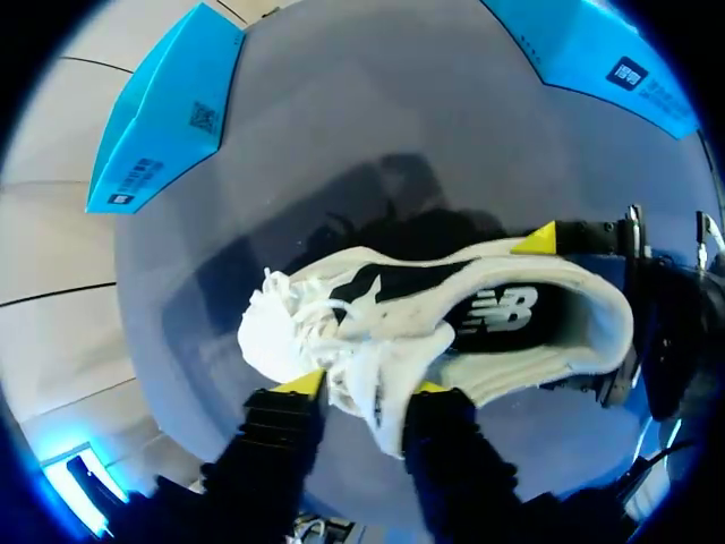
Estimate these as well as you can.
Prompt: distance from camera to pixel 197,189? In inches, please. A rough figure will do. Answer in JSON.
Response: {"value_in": 11}

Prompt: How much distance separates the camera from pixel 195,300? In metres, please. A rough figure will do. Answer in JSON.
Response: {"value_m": 0.29}

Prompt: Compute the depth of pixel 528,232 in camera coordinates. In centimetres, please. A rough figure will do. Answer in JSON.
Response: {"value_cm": 17}

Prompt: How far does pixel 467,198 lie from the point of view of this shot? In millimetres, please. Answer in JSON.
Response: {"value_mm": 180}

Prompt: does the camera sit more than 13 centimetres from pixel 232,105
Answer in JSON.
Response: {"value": true}

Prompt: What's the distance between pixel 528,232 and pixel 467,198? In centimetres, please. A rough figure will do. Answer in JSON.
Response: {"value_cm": 6}

